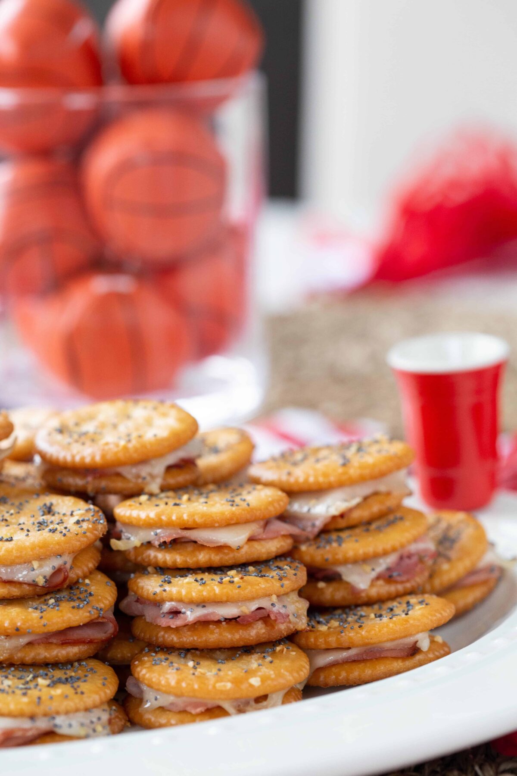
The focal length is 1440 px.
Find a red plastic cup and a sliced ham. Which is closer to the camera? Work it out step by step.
Red plastic cup: pixel (453, 413), depth ~ 48.0 cm
Sliced ham: pixel (216, 611), depth ~ 37.1 cm
Compare the depths: 37.1 < 48.0
Closer to the camera: sliced ham
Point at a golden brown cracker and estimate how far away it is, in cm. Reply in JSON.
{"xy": [115, 433], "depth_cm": 41.3}
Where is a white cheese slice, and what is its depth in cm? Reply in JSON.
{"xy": [185, 702], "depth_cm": 36.3}
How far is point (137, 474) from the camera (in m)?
0.406
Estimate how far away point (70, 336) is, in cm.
63.2
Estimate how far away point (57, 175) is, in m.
0.626
